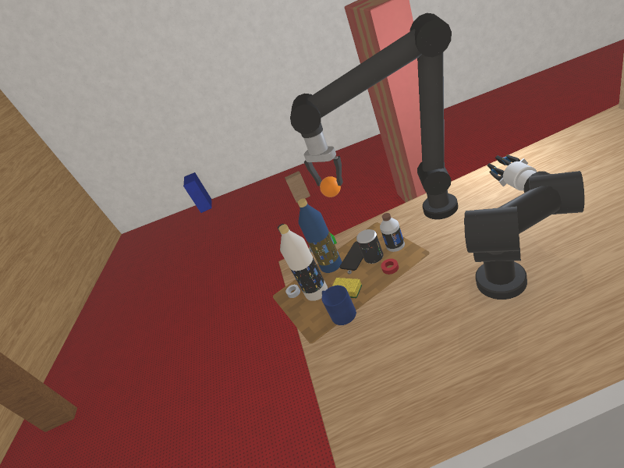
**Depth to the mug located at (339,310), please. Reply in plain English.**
The distance between the lens and the mug located at (339,310) is 1.24 m.

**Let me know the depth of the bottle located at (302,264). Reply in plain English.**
Seen from the camera, the bottle located at (302,264) lies at a depth of 1.31 m.

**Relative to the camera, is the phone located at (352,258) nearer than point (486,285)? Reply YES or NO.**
NO

